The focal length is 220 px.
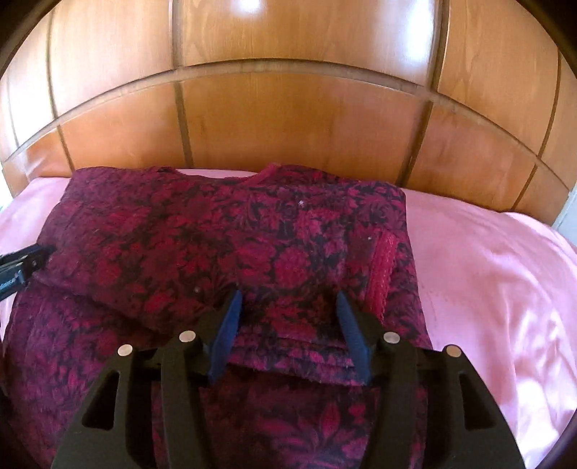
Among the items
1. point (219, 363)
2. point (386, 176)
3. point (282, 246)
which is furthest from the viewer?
point (386, 176)

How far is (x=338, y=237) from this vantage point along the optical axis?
0.148 metres

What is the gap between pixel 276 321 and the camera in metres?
0.111

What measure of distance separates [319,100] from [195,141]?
0.640 ft

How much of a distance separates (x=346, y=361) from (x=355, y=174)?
303mm

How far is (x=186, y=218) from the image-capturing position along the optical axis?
0.166 metres

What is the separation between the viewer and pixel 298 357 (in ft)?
0.332

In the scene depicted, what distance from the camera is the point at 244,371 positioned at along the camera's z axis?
0.338ft

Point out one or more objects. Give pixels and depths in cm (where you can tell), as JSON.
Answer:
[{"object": "garment", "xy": [223, 253], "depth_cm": 14.4}, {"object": "red ribbed cuff", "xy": [382, 267]}]

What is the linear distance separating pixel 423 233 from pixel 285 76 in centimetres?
26.6

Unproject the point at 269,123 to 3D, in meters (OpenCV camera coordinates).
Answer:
(-0.027, -0.168, 0.282)

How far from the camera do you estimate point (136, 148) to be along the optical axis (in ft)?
0.987

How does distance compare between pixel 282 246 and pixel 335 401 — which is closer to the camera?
pixel 335 401

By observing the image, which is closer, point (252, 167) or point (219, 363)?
point (219, 363)

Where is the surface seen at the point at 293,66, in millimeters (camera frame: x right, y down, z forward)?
(5, -229, 225)

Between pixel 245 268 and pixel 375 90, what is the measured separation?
0.947ft

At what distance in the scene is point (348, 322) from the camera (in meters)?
0.096

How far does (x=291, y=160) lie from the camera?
12.69 inches
